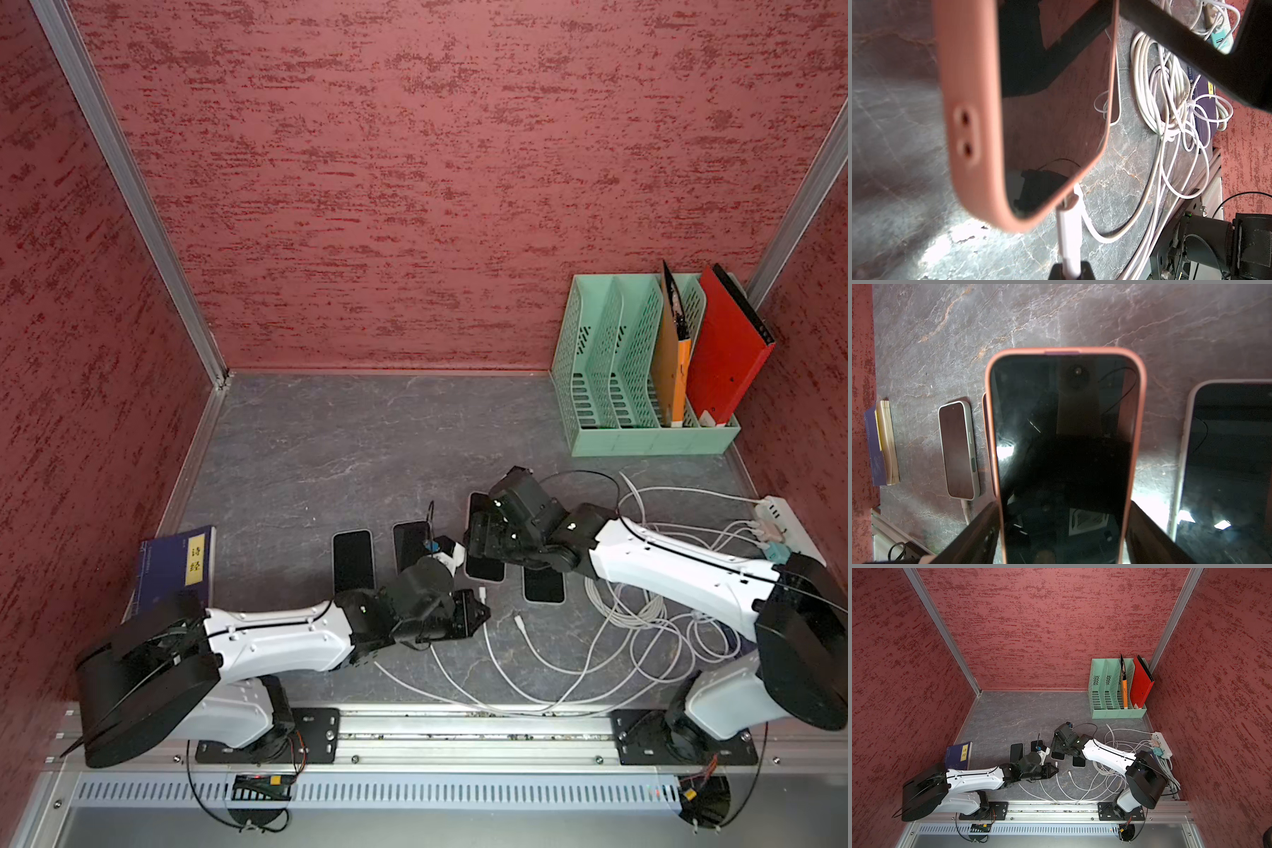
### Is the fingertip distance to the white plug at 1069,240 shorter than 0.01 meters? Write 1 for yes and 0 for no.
0

